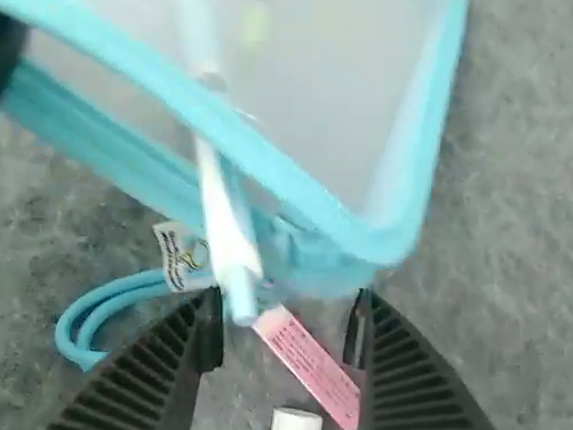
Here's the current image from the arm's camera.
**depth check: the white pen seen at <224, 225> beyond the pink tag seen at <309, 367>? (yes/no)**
No

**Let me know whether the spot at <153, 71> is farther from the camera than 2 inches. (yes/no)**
Yes

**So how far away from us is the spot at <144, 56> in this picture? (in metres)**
Around 0.110 metres

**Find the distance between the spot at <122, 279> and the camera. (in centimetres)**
Around 21.4 centimetres

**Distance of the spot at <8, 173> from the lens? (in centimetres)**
Around 22.4 centimetres

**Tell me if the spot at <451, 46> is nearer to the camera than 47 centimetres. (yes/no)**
Yes

